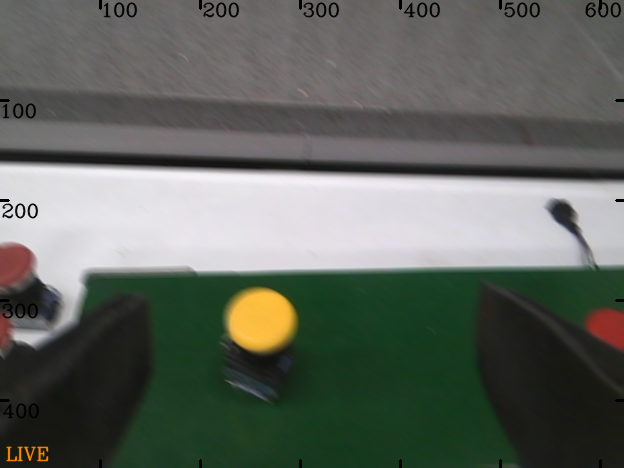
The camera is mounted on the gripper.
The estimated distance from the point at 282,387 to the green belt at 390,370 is 75 millimetres.
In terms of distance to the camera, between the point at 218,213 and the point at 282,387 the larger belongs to the point at 218,213.
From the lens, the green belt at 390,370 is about 330 millimetres away.
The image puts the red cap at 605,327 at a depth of 293 millimetres.
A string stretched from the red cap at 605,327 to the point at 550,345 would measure 260 millimetres.
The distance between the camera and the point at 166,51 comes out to 518 millimetres.
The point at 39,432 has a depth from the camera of 64 millimetres.
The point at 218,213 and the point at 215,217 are 7 millimetres apart.
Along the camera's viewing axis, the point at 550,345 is 79 millimetres out.
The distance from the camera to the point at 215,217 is 494 millimetres.
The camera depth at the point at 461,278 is 386 millimetres.
